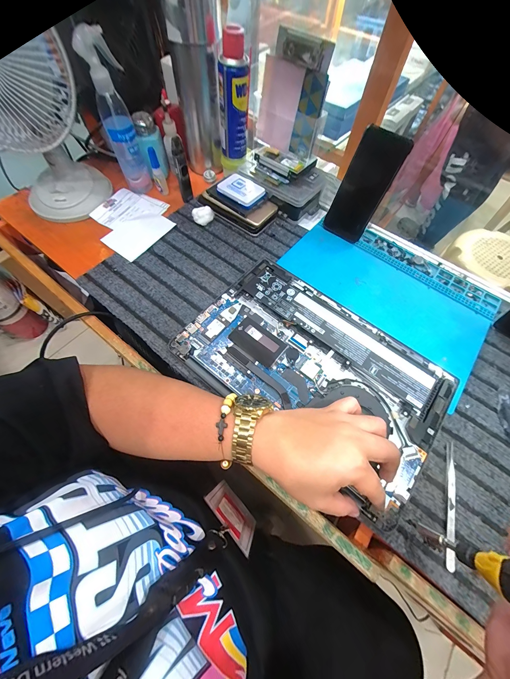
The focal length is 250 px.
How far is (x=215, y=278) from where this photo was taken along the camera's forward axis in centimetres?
43.9

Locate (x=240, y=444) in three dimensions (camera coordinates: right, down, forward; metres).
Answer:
(-0.014, 0.105, 0.249)

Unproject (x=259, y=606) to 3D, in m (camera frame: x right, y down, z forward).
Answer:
(0.005, 0.329, 0.309)

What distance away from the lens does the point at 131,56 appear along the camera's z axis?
431 mm

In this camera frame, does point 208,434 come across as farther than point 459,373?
No

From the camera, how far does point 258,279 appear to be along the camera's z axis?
41.4cm

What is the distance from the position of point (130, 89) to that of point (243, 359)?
522 mm

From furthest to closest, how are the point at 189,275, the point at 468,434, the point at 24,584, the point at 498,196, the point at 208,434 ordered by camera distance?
the point at 498,196 > the point at 189,275 > the point at 468,434 > the point at 208,434 > the point at 24,584

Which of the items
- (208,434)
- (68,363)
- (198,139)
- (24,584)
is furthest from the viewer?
(198,139)

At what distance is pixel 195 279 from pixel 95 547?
14.27 inches

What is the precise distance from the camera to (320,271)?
0.450m

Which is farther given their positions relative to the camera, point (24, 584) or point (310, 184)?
point (310, 184)

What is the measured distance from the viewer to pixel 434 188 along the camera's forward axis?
160.9 cm

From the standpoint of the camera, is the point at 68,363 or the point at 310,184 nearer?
the point at 68,363

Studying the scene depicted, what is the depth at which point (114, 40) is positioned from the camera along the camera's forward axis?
38.6 centimetres

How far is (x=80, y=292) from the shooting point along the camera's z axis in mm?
539

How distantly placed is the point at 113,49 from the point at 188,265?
13.16 inches

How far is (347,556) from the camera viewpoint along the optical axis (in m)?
0.280

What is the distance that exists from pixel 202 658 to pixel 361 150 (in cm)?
65.4

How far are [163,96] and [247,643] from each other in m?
0.840

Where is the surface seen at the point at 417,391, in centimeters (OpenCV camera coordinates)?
(22.0, 7.1, 34.0)

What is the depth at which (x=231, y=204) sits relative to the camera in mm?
472

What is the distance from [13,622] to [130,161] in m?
0.609
